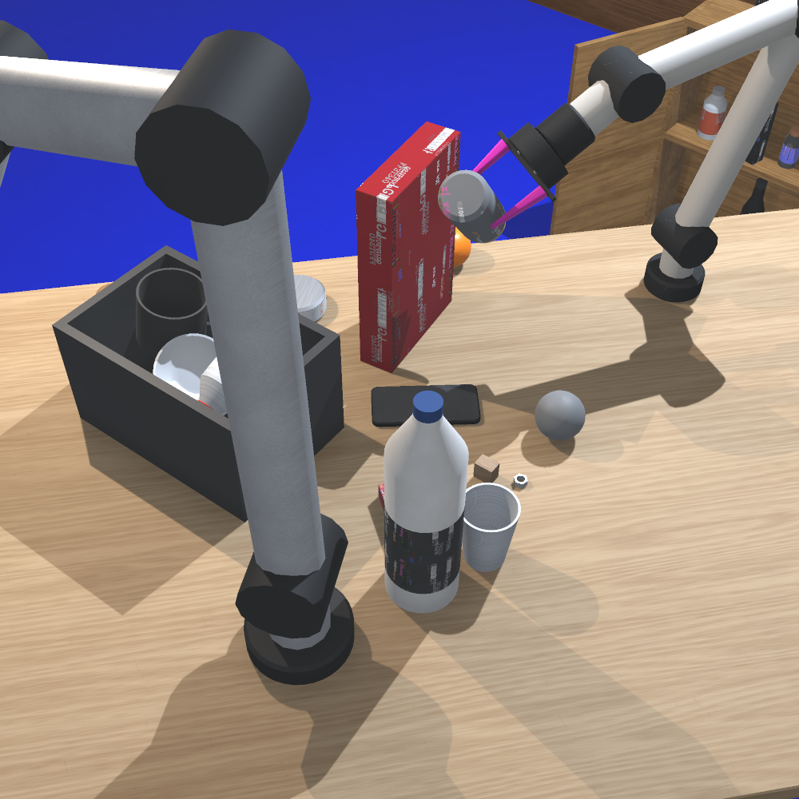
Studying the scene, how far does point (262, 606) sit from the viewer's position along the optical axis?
109.7 cm

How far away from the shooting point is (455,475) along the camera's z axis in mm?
1089

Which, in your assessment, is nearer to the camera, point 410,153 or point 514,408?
point 410,153

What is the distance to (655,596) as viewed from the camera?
1.27 metres

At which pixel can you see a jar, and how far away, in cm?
[471,205], 130.5 cm

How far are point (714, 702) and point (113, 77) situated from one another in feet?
2.90

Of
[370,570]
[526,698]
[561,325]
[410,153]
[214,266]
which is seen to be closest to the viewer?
[214,266]

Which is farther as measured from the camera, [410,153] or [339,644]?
[410,153]

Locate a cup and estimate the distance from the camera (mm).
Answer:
(490, 515), 1295 mm

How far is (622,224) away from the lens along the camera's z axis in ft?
10.00

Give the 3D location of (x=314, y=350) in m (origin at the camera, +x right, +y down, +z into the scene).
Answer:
(-0.104, -0.060, 1.310)

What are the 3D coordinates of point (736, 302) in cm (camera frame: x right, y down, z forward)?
(51.3, -14.8, 163.6)

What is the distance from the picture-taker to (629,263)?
66.91 inches

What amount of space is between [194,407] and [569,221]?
1899 millimetres

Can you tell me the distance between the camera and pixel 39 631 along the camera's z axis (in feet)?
4.04

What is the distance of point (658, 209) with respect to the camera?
3.11m

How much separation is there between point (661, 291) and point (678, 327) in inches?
2.66

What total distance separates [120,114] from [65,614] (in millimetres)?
690

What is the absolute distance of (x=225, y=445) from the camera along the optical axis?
124.6 centimetres
